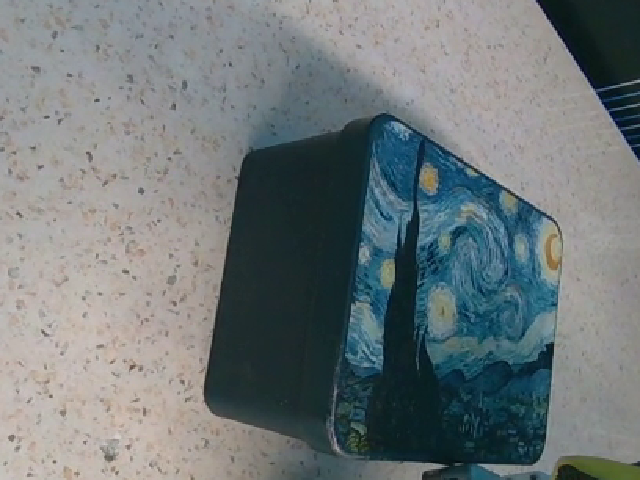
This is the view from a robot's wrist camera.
**Question:** Point to the painted box, then give the depth in centimeters.
**Answer:** (x=389, y=294), 23.0 cm

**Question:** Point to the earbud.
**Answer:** not in view

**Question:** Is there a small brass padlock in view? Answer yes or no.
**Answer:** no

